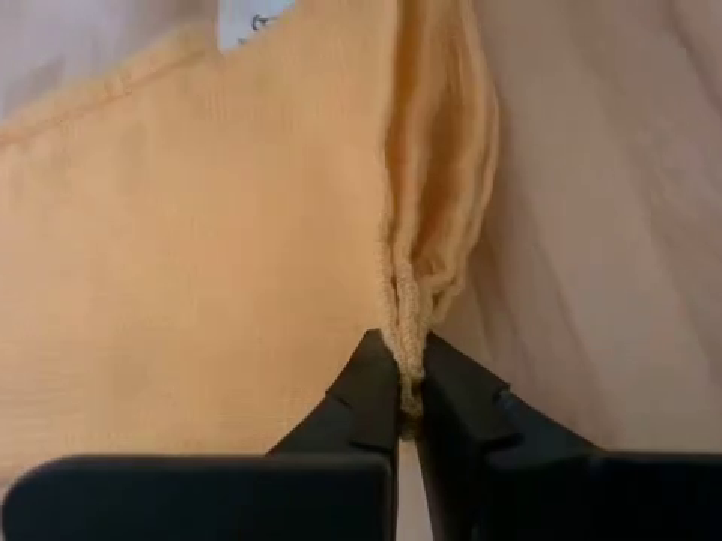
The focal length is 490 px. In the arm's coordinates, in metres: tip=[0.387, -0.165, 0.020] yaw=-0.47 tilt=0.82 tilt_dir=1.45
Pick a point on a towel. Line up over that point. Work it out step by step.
Towel: pixel (405, 323)
Where the gripper would land: (430, 386)
Error right in the image ≈ 0.003 m
Error up in the image ≈ 0.007 m
Image right, in the arm's axes = (cos(yaw), sin(yaw)) = (cos(-0.47), sin(-0.47)) = (0.892, -0.453)
Image up, in the arm's axes = (-sin(yaw), cos(yaw)) = (0.453, 0.892)
Move = error right × image right + error up × image up = 0.003 × (0.892, -0.453) + 0.007 × (0.453, 0.892) = (0.006, 0.005) m
New position = tip + move = (0.387, -0.165) + (0.006, 0.005) = (0.393, -0.160) m
Length of the move = √(0.006² + 0.005²) = 0.008 m
Lined up before moving (within 0.02 m)? 0.008 < 0.02, so yes
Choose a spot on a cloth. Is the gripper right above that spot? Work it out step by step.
Cloth: pixel (406, 368)
Where the gripper would land: (430, 386)
Error right in the image ≈ 0.007 m (as if seen from straight overhead; perspective puts the point's pixel left of the landing spot)
Error up in the image ≈ -0.007 m (as if seen from straight overhead; perspective puts the point's pixel above the landing spot)
Image right, in the arm's axes = (cos(yaw), sin(yaw)) = (cos(-0.47), sin(-0.47)) = (0.892, -0.453)
Image up, in the arm's axes = (-sin(yaw), cos(yaw)) = (0.453, 0.892)
Move = error right × image right + error up × image up = 0.007 × (0.892, -0.453) + (-0.007) × (0.453, 0.892) = (0.003, -0.009) m
New position = tip + move = (0.387, -0.165) + (0.003, -0.009) = (0.390, -0.174) m
Length of the move = √(0.003² + (-0.009)²) = 0.009 m
Lined up (within 0.02 m)? 0.009 < 0.02, so yes
